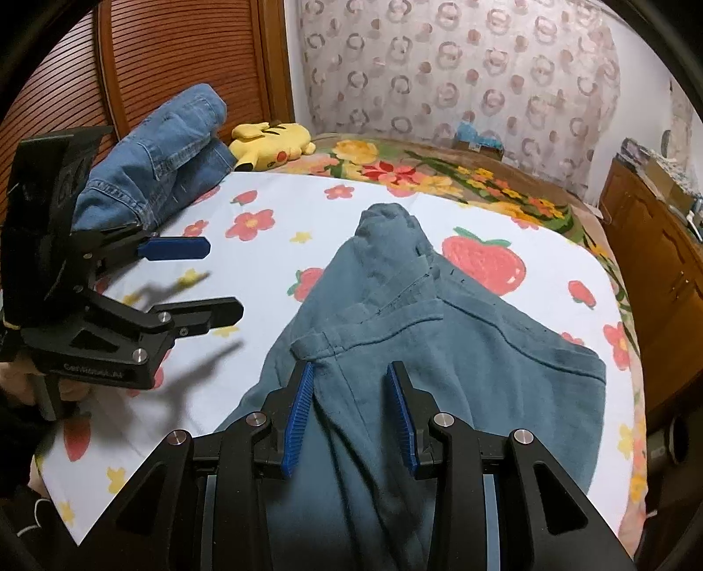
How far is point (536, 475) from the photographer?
5.3 centimetres

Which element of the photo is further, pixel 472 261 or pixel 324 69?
pixel 324 69

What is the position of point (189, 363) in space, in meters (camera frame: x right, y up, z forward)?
(-0.108, -0.043, 0.160)

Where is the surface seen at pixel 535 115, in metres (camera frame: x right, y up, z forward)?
(1.198, 1.191, 1.128)

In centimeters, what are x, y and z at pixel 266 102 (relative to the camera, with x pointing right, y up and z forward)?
(-37.9, 90.6, 96.6)

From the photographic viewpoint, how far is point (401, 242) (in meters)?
0.176

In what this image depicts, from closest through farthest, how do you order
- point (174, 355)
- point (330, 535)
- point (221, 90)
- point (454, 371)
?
1. point (330, 535)
2. point (454, 371)
3. point (174, 355)
4. point (221, 90)

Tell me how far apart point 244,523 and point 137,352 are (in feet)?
0.285

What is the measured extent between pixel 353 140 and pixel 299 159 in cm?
31.5

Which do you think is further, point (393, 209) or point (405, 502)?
point (393, 209)

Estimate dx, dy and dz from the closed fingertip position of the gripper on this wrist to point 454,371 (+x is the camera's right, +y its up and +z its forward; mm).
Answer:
(53, 0, 2)

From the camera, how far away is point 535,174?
140.6 cm

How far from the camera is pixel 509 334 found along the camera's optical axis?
0.503 ft

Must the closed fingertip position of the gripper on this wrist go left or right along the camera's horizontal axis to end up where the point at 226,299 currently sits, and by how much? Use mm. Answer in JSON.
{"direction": "left", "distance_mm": 68}

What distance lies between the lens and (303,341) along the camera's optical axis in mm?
132

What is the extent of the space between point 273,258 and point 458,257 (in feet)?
0.509

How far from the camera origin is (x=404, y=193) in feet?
0.930

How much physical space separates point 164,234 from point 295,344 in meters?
0.243

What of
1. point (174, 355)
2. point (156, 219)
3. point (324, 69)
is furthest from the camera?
point (324, 69)

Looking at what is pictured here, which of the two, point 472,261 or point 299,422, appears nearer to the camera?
point 299,422

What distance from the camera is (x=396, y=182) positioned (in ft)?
2.891

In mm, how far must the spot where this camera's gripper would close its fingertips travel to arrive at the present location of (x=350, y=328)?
24

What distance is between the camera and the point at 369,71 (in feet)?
4.595

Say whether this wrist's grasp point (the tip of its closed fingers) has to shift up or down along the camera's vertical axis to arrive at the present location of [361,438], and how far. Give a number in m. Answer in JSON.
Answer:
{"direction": "down", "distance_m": 0.023}

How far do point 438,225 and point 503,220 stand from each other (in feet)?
0.270

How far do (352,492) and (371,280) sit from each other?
11.7cm

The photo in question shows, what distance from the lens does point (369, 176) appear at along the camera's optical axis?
0.909 m
